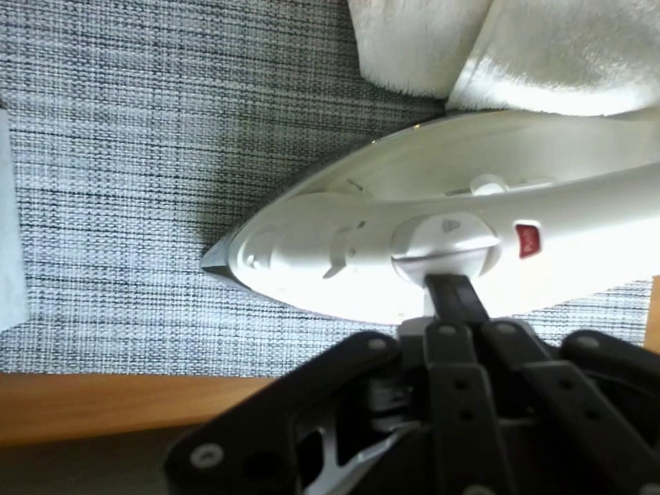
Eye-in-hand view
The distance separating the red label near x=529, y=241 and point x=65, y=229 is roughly 9 inches.
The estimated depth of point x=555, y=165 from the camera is 9 inches.
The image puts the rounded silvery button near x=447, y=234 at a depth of 6 inches.
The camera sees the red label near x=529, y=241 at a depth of 6 inches.
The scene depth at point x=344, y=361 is 4 inches.
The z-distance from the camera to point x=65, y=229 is 11 inches.
